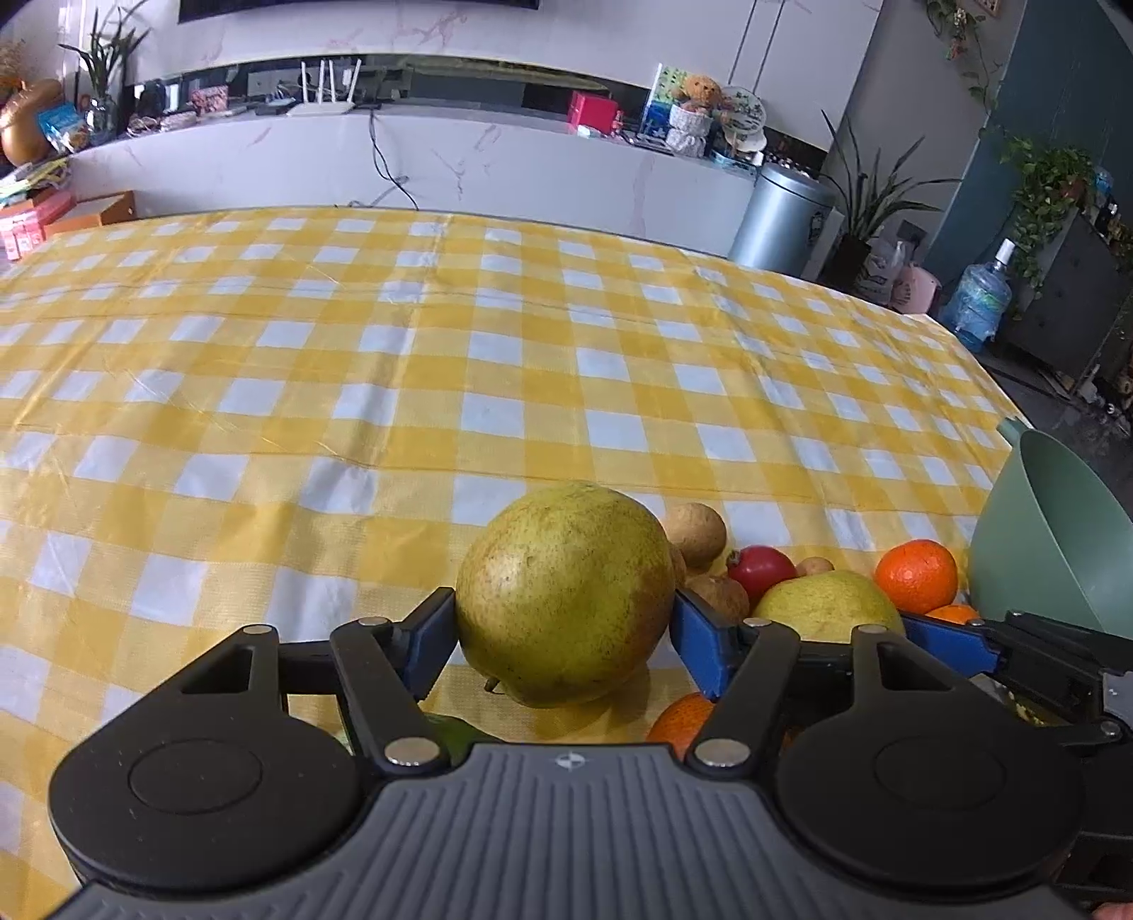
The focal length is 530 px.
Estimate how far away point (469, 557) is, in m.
0.142
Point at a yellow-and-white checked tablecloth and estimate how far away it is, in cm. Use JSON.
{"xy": [425, 369], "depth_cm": 26.7}
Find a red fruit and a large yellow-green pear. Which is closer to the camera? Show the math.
Red fruit: pixel (763, 570), depth ~ 19.2 cm
Large yellow-green pear: pixel (565, 591), depth ~ 12.4 cm
Comparison: 12.4 < 19.2
Closer to the camera: large yellow-green pear
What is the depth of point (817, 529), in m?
0.247
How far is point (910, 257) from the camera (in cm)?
193.3
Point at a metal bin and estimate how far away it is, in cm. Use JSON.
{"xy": [779, 213], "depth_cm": 134.6}
